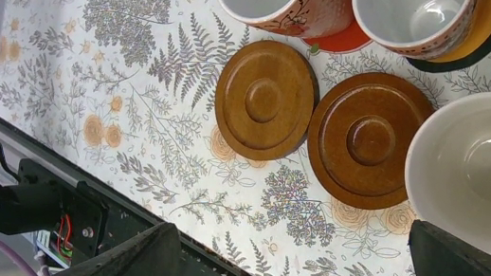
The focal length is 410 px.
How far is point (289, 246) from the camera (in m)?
0.383
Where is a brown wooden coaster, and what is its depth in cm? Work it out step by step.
Position in the image: (373, 110)
Opposite edges: (345, 202), (385, 74)
Size in the image = √((385 − 345)² + (202 − 74)²) = 134 px
Physical size ≈ 10.7 cm
Distance = focal length × physical size / size in the image = 410 × 10.7 / 134 = 32.7 cm
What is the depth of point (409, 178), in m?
0.217
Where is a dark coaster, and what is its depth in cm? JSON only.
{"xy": [477, 56], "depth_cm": 29.4}
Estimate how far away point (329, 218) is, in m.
0.361
